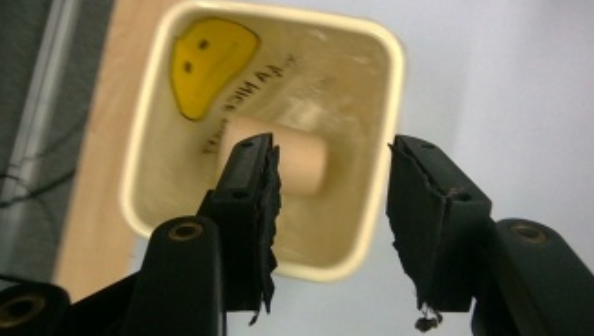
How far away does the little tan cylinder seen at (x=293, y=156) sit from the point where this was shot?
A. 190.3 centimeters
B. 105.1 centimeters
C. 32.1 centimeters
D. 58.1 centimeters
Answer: C. 32.1 centimeters
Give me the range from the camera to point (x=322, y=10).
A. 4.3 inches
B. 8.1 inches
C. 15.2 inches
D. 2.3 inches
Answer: C. 15.2 inches
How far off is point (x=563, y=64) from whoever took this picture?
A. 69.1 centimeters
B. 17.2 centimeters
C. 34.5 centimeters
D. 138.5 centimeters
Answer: C. 34.5 centimeters
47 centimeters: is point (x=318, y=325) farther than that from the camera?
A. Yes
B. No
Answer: B. No
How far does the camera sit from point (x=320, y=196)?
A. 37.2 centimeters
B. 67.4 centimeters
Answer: A. 37.2 centimeters
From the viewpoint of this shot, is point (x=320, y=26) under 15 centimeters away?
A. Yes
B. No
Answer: B. No
